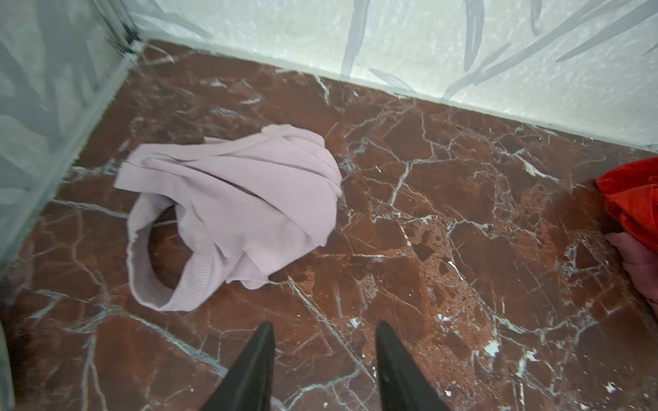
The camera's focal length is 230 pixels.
Distance of point (228, 341) relative to the crumpled pale lilac-pink ribbed cloth located at (242, 206)? Somewhere around 138 mm.
distance camera the crumpled pale lilac-pink ribbed cloth located at (242, 206) The depth is 225 mm.
How much distance separates the camera from point (228, 341)? The depth is 245 mm.
